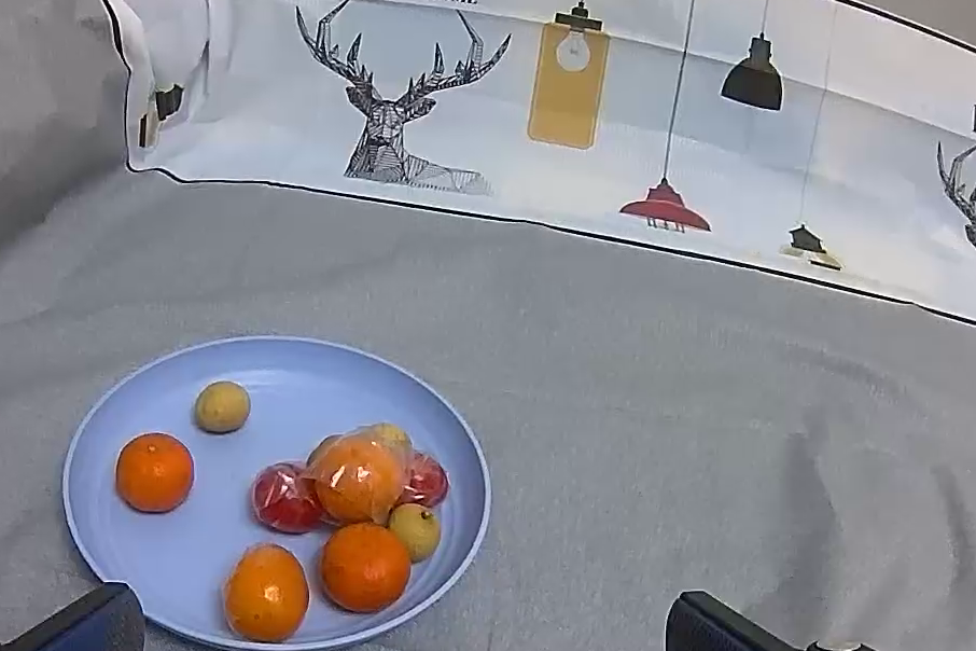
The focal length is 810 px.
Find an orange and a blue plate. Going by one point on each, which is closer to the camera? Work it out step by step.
Orange: pixel (154, 467), depth ≈ 35.3 cm
Blue plate: pixel (309, 389), depth ≈ 43.3 cm
Compare the depths: 35.3 < 43.3
Closer: orange
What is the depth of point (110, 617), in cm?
11.5
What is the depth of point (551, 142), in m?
0.684
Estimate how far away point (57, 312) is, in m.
0.474
